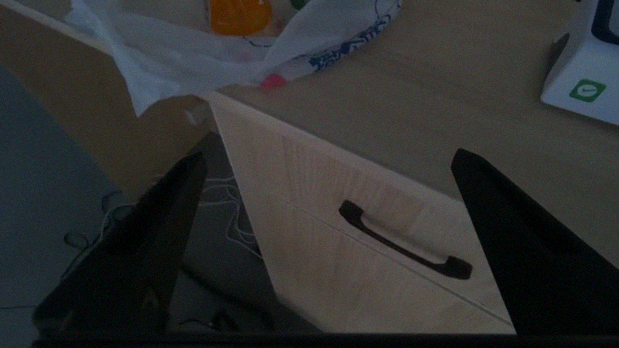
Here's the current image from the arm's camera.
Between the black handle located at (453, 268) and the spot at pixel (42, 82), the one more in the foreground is the black handle located at (453, 268).
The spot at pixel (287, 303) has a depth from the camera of 112.1 centimetres.
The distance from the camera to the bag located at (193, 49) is 27.0 centimetres.
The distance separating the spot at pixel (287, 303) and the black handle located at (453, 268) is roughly 91.6 centimetres.
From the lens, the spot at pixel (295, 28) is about 28.3 centimetres away.
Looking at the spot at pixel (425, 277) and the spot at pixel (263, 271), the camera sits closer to the spot at pixel (425, 277).
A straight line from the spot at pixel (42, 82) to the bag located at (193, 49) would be 90.2 centimetres long.
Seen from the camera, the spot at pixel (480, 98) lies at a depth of 30.0 centimetres.
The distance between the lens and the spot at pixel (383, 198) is 29.5 centimetres.
